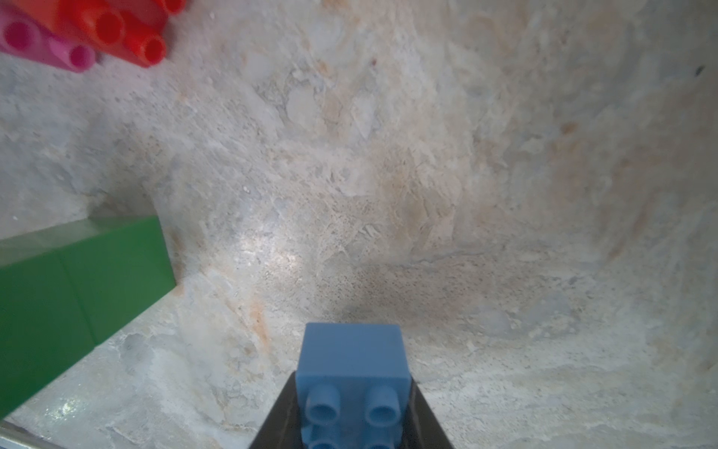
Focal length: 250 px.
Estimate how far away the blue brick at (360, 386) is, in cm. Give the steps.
True size ≈ 3.3 cm
Opposite edges: (296, 386), (410, 386)
Size in pixels = 410 − 296 = 114 px
Depth = focal length × true size / size in pixels = 250 × 3.3 / 114 = 7.2 cm
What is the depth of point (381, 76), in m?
0.090
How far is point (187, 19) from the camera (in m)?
0.086
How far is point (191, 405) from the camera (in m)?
0.138
